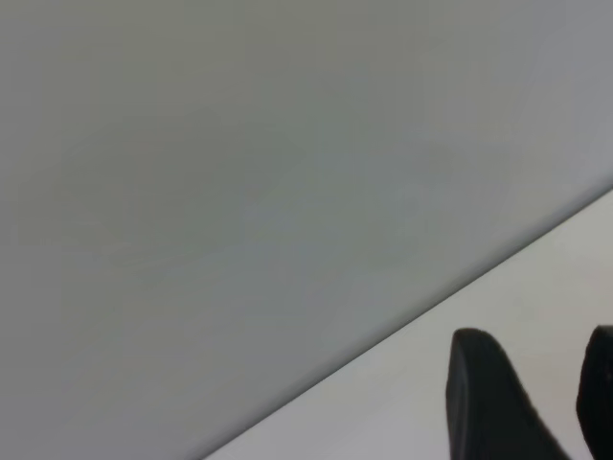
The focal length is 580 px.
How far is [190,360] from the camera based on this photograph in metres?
0.464

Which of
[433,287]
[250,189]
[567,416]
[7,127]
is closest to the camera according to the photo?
[7,127]

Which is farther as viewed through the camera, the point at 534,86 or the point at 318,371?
the point at 318,371

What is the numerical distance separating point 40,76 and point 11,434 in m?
0.280

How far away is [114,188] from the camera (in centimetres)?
33.5

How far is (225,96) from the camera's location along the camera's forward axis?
0.325m

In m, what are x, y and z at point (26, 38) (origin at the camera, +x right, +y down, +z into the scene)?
(-0.128, -0.089, 0.265)

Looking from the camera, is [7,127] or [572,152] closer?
[7,127]

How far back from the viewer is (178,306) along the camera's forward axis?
1.385 ft

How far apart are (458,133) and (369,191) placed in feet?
0.253

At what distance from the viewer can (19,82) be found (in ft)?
0.905

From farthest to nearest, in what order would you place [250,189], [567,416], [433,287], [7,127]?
[433,287], [567,416], [250,189], [7,127]

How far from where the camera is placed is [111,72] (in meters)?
0.290

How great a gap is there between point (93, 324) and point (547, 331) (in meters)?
0.367

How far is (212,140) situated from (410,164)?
0.157 m

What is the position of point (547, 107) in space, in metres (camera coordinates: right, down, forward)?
(0.180, -0.100, 0.456)

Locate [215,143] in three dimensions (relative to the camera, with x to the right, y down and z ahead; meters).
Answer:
(-0.057, -0.055, 0.343)

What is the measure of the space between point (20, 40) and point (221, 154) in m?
0.121

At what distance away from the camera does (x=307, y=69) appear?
0.335 metres

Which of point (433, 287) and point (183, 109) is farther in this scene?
point (433, 287)

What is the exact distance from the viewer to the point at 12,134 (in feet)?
0.951

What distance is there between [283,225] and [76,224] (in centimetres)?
13.7

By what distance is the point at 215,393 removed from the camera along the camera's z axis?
1.636 feet
